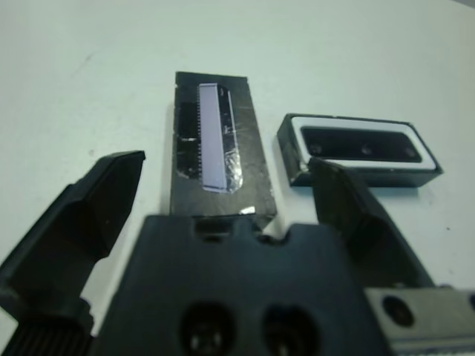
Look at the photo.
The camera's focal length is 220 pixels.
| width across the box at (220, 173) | 5.4 cm. |
